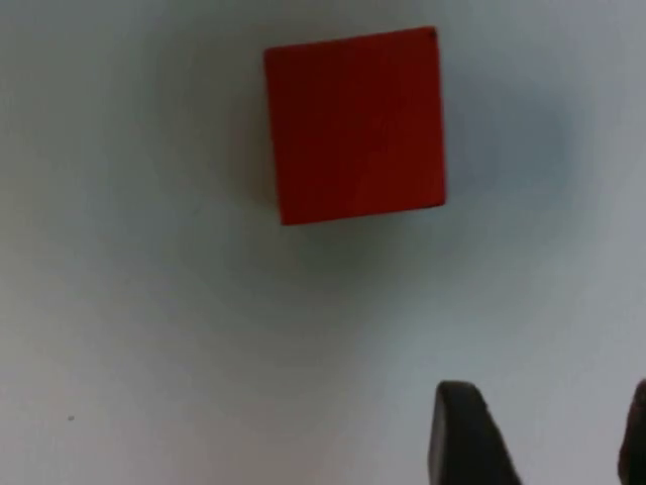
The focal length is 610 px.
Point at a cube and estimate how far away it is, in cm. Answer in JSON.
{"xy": [355, 123], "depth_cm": 17.8}
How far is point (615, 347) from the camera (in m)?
0.238
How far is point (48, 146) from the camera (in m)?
0.228
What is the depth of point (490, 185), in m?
0.230
